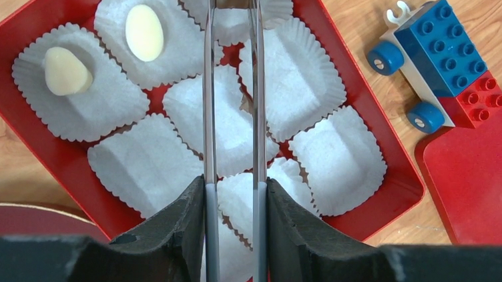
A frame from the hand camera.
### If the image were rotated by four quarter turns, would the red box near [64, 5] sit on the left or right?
Left

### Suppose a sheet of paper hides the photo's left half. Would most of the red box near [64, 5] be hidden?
Yes

